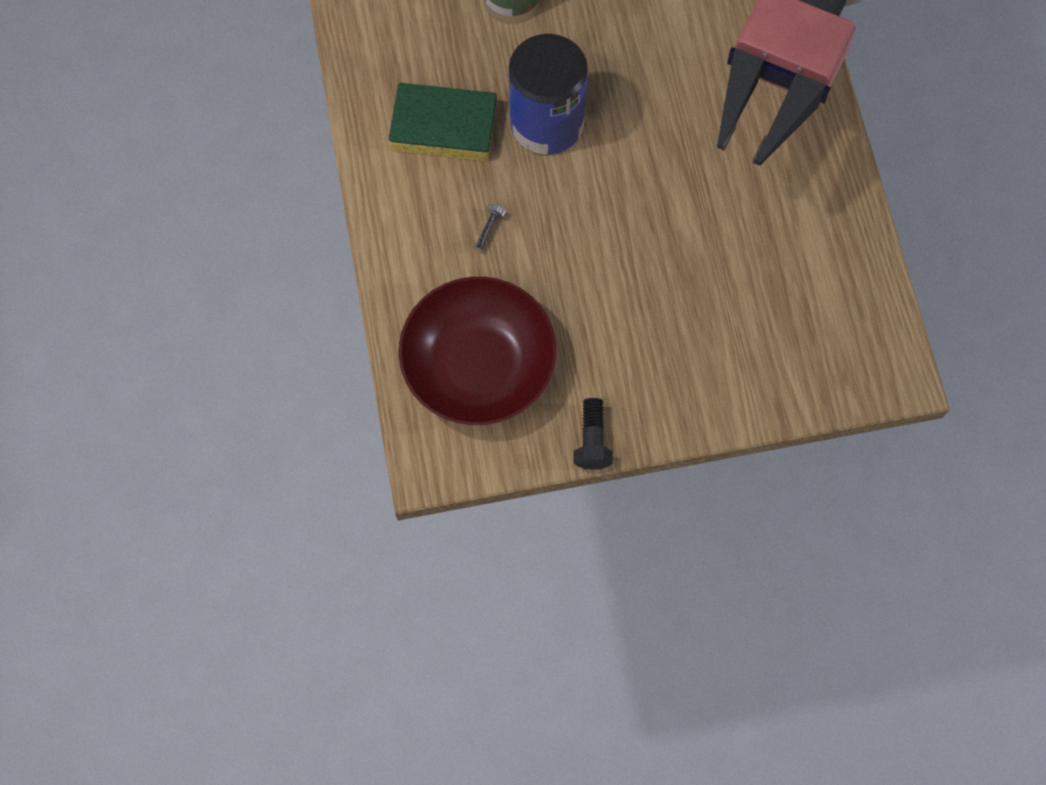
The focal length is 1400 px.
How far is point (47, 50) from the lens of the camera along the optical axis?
2.36 metres

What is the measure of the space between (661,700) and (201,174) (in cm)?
110.6

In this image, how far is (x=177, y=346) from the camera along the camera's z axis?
2190mm

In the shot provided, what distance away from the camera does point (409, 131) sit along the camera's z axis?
54.52 inches

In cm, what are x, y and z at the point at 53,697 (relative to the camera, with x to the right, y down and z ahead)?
(-67.7, 44.0, 202.6)

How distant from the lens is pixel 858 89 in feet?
7.61

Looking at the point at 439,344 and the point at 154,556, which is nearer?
the point at 439,344

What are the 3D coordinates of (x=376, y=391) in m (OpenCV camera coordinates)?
(-0.139, -0.001, 1.329)

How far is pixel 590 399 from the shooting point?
4.261 ft

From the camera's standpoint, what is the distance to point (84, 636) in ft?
6.74

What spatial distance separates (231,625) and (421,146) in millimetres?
945

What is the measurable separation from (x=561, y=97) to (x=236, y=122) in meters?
1.14

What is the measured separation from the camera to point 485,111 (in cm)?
139.1

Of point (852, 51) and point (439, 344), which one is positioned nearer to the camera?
point (439, 344)

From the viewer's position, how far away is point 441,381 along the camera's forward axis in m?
1.33

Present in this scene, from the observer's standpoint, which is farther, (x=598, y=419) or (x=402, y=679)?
(x=402, y=679)

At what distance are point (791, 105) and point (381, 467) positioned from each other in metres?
1.05
